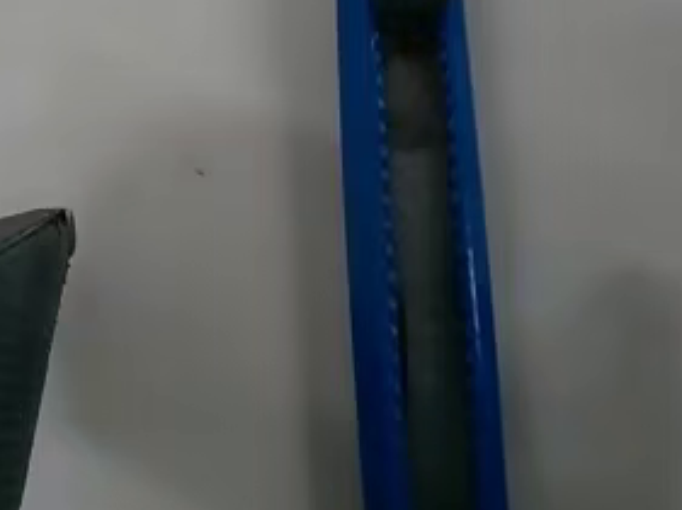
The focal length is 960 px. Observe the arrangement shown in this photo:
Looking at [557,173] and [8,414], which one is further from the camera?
[557,173]

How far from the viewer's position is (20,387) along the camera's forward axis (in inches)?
3.45

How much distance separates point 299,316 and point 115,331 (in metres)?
0.021

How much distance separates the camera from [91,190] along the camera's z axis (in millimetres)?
116

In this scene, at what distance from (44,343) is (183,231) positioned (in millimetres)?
27

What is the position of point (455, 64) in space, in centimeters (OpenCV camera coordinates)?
(1.3, -2.3, 11.2)

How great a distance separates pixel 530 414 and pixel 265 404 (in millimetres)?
30

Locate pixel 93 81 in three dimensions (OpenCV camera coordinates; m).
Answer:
(-0.031, -0.022, 0.120)

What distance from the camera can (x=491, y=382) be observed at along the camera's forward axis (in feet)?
0.335

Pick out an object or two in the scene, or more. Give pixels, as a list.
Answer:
- cutter [421,214]

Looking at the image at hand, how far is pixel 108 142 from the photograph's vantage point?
0.385 ft

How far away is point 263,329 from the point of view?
112 millimetres

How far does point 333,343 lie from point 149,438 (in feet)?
0.076

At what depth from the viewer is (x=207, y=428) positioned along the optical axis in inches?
4.30

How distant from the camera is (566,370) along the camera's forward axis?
110 millimetres

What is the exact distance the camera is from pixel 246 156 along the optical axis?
0.381 ft

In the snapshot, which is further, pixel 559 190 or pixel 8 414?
pixel 559 190
